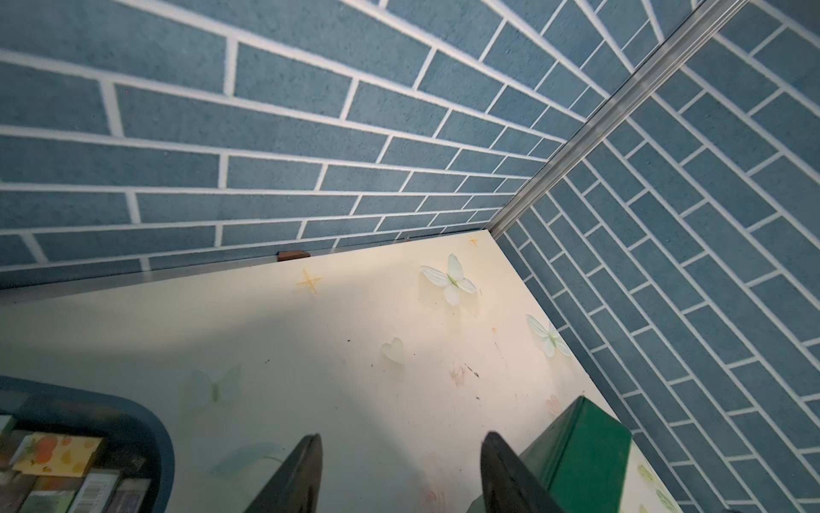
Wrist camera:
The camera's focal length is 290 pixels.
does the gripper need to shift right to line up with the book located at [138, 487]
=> No.
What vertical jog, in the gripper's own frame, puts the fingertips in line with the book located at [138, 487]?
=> Down: 11.8cm.
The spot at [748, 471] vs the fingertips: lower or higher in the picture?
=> Lower.
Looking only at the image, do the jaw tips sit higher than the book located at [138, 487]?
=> Yes.
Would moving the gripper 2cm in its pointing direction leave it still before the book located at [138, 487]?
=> Yes.
